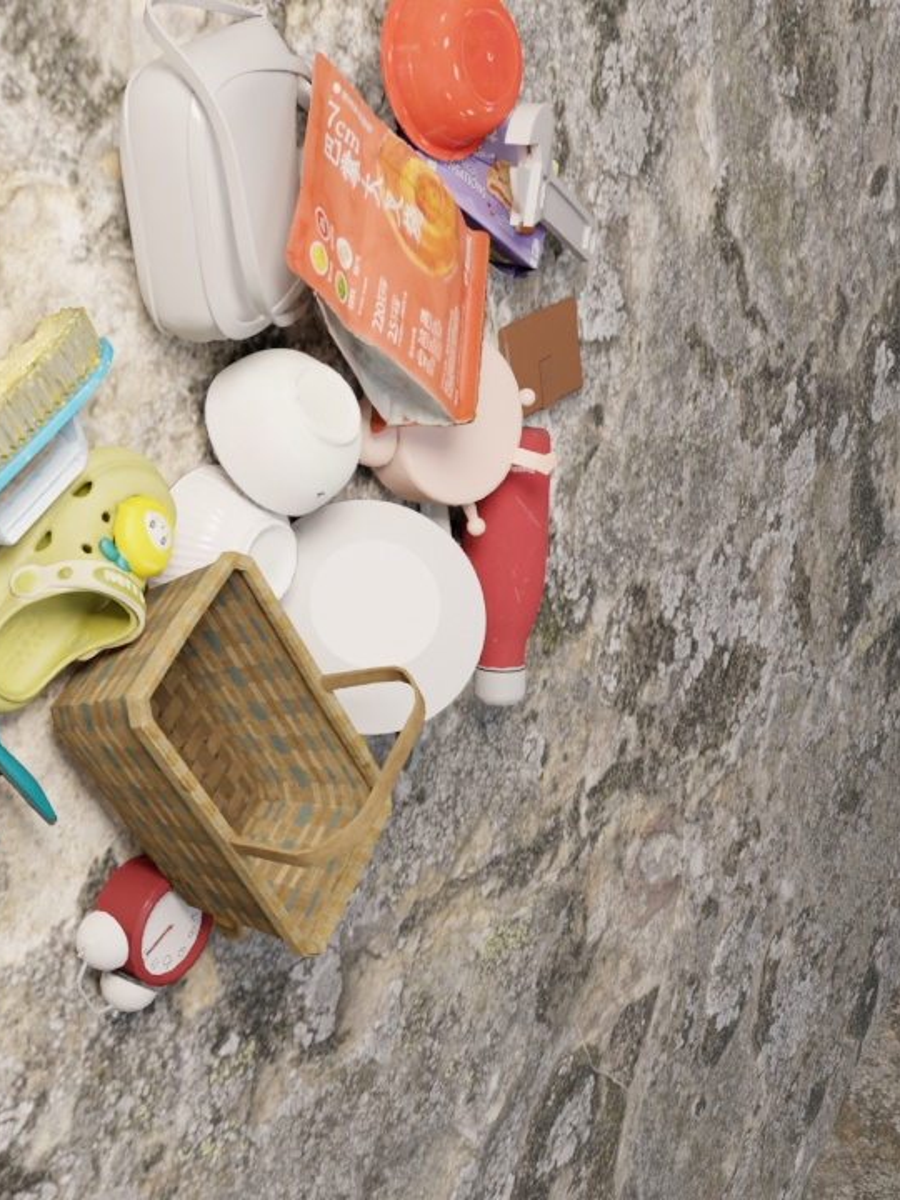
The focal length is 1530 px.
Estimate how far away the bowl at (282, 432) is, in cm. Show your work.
Edges: (284, 349), (284, 516)
Real size across the view ≈ 11.2 cm
Apparent size = 516 - 349 = 167 px
Distance = focal length × real size / apparent size = 1530 × 11.2 / 167 = 102.6 cm
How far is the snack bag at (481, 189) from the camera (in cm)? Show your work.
Edges: (474, 151), (535, 270)
Real size across the view ≈ 10.2 cm
Apparent size = √((535 - 474)² + (270 - 151)²) = 134 px
Distance = focal length × real size / apparent size = 1530 × 10.2 / 134 = 116.5 cm
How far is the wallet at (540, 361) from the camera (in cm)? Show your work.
Edges: (532, 312), (572, 393)
Real size across the view ≈ 8.0 cm
Apparent size = √((572 - 532)² + (393 - 312)²) = 90 px
Distance = focal length × real size / apparent size = 1530 × 8.0 / 90 = 136.0 cm
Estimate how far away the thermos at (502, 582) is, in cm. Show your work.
Edges: (525, 426), (509, 706)
Real size across the view ≈ 23.9 cm
Apparent size = √((525 - 509)² + (706 - 426)²) = 280 px
Distance = focal length × real size / apparent size = 1530 × 23.9 / 280 = 130.6 cm
